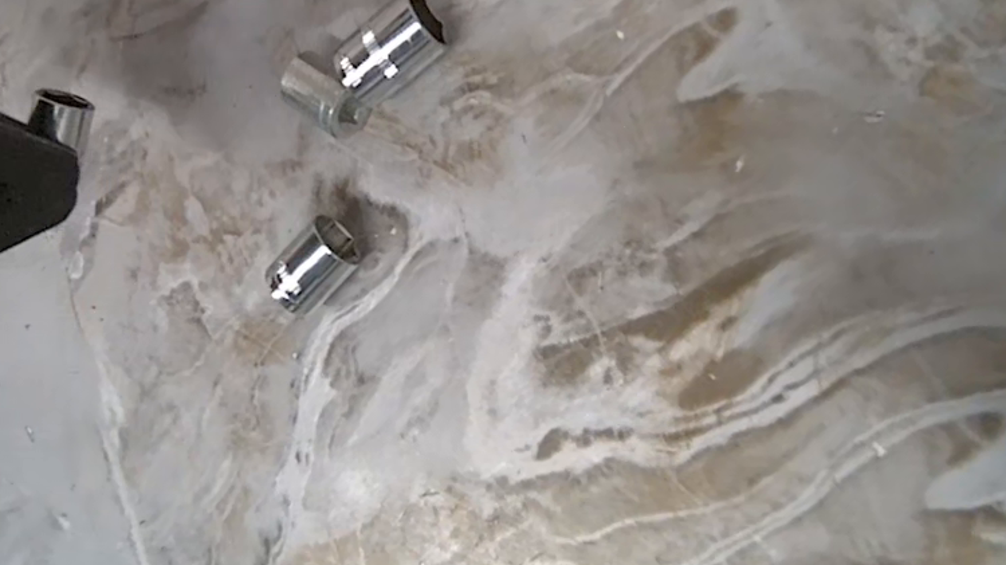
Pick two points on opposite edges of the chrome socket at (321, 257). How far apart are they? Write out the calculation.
True size ≈ 2.5 cm
Edges: (277, 304), (347, 231)
Size in pixels = sqrt((347 - 277)^2 + (304 - 231)^2) = 101 px
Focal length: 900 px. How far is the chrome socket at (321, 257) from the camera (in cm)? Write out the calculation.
Depth = focal length * true size / size in pixels = 900 * 2.5 / 101 = 22.3 cm
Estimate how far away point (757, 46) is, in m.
0.20
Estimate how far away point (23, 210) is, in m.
0.21
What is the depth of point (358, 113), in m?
0.24
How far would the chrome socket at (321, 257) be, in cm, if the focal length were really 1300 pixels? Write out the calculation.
Depth = focal length * true size / size in pixels = 1300 * 2.5 / 101 = 32.2 cm
